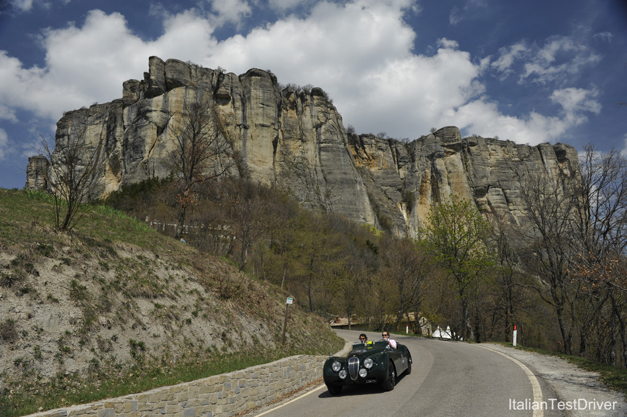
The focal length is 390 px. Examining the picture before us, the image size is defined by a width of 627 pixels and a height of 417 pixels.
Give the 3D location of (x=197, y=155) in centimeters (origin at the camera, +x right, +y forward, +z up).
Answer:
(-723, 2438, 332)

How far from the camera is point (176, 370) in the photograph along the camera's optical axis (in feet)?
32.6

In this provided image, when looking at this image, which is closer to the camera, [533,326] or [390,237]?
[533,326]

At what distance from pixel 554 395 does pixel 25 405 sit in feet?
32.1

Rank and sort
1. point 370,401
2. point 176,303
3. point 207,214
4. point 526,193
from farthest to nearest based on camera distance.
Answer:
1. point 207,214
2. point 526,193
3. point 176,303
4. point 370,401

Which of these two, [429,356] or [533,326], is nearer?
[429,356]

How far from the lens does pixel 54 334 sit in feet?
28.0

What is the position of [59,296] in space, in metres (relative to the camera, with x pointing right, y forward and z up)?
(-6.15, 9.48, -2.13)

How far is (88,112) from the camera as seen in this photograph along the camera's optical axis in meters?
77.4

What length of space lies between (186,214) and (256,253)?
626 centimetres

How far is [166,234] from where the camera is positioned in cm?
2155

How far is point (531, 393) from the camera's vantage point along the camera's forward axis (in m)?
7.98

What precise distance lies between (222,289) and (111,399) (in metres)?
8.80

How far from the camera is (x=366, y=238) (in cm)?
5984

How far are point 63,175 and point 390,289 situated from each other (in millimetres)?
30531

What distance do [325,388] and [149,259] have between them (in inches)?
300

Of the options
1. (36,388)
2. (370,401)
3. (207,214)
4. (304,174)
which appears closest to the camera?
(36,388)

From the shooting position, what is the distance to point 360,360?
9.61 meters

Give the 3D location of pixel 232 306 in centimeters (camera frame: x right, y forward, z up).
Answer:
(-313, 1520, -381)

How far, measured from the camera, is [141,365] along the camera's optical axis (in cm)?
952

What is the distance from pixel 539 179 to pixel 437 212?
7013 millimetres

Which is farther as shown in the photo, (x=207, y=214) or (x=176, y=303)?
(x=207, y=214)

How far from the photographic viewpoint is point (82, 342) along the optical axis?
347 inches
